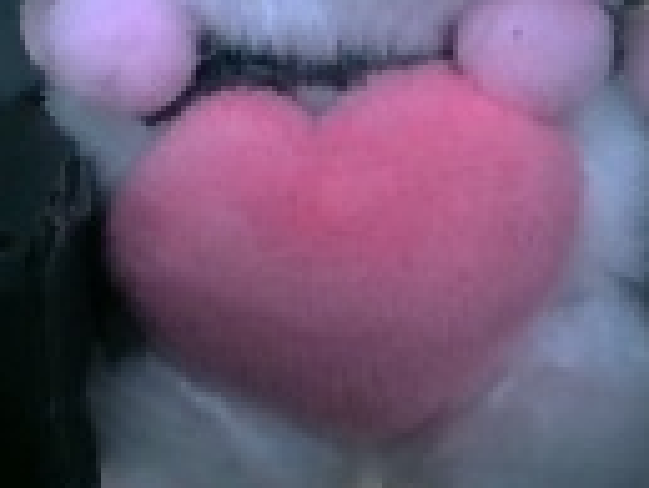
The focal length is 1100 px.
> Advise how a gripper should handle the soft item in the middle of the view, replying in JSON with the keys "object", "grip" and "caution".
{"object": "pink plush heart", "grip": "close gently around its sides with light force", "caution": "it may be attached to the white furry toy, so avoid pulling hard on it"}
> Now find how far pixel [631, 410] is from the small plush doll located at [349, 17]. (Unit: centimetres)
3.4 centimeters
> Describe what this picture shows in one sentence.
A blurry close-up shows a pink plush heart against the white fur of what looks like a stuffed toy, with round pale pink pads above it and a dark area on the left.
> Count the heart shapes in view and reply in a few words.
One heart shape
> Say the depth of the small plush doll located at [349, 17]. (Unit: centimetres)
7.5 centimeters
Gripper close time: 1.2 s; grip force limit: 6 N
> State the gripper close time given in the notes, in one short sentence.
The gripper close time is 1.2 s.
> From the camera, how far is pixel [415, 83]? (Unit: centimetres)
7.7 centimeters
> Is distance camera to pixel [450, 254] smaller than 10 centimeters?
yes
